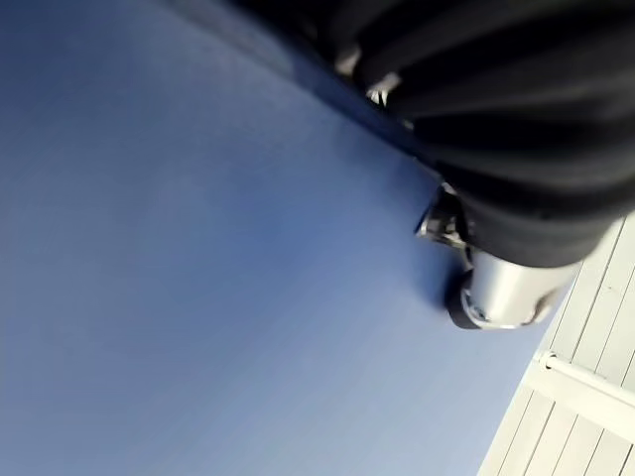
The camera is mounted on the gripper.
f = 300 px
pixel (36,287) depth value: 0.052 m
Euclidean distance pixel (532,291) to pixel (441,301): 0.024 m
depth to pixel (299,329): 0.075 m
